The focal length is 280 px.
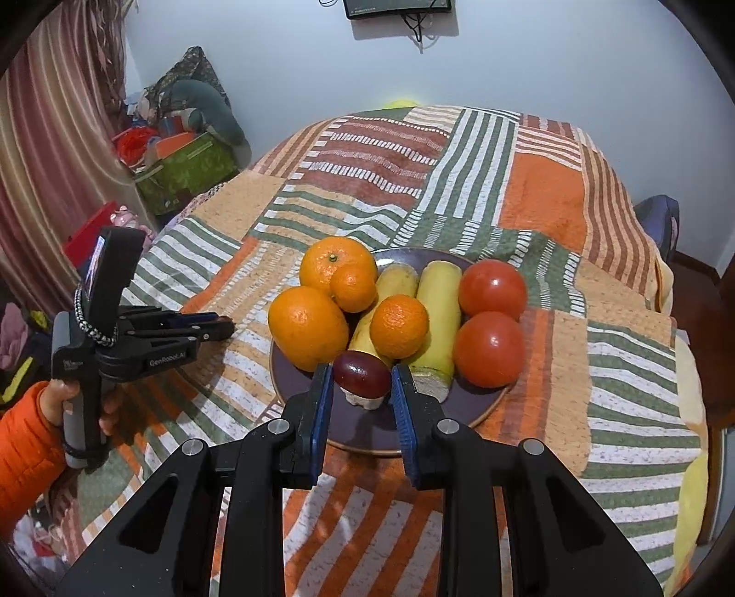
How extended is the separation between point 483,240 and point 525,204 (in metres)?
0.082

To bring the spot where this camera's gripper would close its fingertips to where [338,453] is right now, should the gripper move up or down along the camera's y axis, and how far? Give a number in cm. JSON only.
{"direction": "down", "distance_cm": 5.8}

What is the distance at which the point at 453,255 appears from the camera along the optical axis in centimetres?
25.4

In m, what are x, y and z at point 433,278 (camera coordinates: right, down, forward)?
(0.057, -0.020, 0.210)

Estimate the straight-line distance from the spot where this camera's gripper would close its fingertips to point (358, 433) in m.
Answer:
0.056

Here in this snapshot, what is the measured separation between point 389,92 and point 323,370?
123.4cm

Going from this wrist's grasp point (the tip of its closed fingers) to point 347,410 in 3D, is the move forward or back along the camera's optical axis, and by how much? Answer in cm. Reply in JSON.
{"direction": "forward", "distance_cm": 5.4}

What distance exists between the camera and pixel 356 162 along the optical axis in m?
0.366

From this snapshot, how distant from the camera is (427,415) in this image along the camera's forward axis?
8.1cm

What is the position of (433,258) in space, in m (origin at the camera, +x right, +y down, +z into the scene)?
(0.070, -0.043, 0.259)

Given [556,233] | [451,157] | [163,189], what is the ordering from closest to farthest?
[556,233] < [451,157] < [163,189]

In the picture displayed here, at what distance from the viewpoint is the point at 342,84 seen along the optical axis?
955 mm

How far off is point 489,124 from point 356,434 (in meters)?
0.500

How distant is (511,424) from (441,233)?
0.225m

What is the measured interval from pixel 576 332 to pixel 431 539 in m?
0.190

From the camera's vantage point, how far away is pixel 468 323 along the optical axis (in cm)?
16.4

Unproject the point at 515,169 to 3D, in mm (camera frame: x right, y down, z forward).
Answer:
(219, -189, 321)

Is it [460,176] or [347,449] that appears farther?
[460,176]

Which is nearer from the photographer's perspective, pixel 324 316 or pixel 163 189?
pixel 324 316

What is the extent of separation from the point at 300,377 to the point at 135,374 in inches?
4.89

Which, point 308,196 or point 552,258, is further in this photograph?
point 308,196

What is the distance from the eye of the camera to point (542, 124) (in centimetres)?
36.5

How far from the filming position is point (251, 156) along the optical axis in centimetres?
137.9

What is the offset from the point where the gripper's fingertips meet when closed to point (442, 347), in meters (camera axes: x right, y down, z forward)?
(0.051, -0.009, 0.041)

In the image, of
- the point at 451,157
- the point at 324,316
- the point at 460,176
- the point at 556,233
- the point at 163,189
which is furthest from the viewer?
the point at 163,189

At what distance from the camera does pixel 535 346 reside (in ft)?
0.606

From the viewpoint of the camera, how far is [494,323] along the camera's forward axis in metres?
0.154
